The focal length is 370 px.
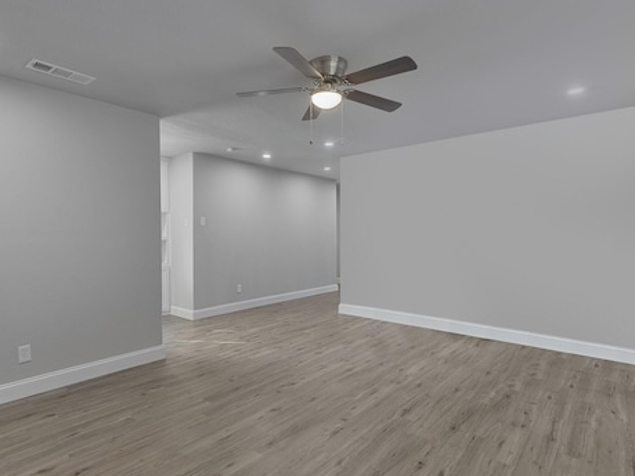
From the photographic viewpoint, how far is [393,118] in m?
4.07

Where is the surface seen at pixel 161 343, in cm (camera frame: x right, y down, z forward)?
(-169, 114, 396)

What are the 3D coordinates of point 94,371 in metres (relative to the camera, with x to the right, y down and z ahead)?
(-2.08, 1.24, 3.40)

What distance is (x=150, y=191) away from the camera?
12.7 ft

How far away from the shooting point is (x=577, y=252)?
416cm

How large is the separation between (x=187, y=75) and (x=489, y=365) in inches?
152

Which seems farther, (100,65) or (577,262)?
(577,262)

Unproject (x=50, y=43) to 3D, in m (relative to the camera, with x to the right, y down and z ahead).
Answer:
(-1.76, -1.28, 2.36)

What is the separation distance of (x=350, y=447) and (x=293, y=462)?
39 cm

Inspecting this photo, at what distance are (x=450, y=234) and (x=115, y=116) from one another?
418 centimetres

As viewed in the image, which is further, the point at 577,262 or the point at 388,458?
the point at 577,262

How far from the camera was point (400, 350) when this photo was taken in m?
4.31

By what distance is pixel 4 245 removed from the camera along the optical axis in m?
2.88

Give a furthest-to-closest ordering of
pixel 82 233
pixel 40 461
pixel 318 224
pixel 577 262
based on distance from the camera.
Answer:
pixel 318 224, pixel 577 262, pixel 82 233, pixel 40 461

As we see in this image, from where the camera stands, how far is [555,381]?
11.4ft

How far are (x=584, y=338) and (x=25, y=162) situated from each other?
18.4ft

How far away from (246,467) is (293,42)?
2613mm

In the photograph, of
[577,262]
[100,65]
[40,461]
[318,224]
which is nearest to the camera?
[40,461]

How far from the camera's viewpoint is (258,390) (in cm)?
317

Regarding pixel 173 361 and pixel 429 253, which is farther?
pixel 429 253

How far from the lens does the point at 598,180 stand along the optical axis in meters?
4.05

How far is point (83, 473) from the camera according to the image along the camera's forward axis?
80.5 inches

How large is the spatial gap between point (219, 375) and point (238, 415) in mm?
829
